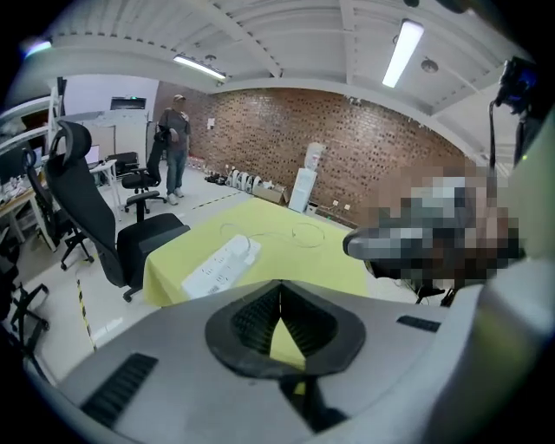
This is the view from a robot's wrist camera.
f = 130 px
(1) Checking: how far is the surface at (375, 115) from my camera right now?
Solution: 1.63 m
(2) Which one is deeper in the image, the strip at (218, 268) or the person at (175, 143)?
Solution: the person
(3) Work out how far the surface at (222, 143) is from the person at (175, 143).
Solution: 1.81 m
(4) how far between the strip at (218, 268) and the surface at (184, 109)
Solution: 5.84 m
